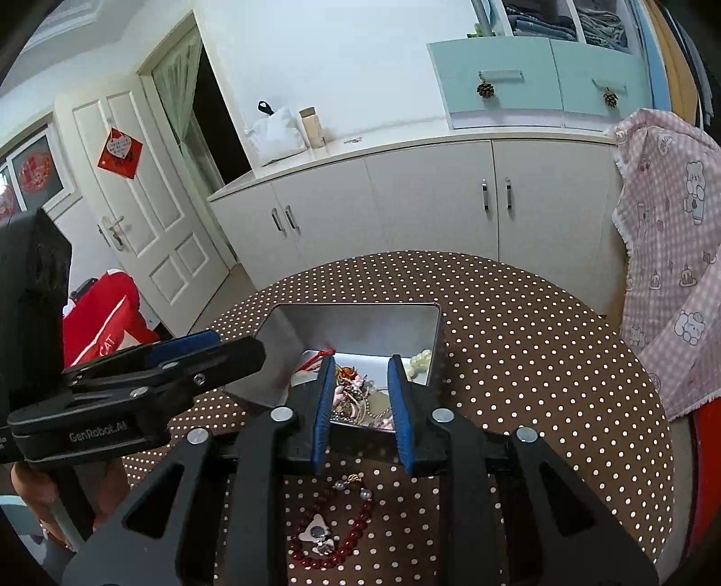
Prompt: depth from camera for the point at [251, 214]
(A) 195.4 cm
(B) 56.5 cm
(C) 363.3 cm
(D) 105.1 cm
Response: D

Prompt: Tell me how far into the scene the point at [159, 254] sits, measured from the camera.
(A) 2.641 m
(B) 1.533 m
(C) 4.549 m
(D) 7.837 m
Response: B

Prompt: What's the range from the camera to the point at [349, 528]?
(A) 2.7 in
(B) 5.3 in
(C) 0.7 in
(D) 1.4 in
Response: B

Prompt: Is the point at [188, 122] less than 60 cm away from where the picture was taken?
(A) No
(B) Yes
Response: A

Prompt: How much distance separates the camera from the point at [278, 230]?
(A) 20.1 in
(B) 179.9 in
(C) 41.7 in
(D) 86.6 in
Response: C

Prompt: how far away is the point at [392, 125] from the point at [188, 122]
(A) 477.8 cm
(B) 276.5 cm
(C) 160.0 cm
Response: C

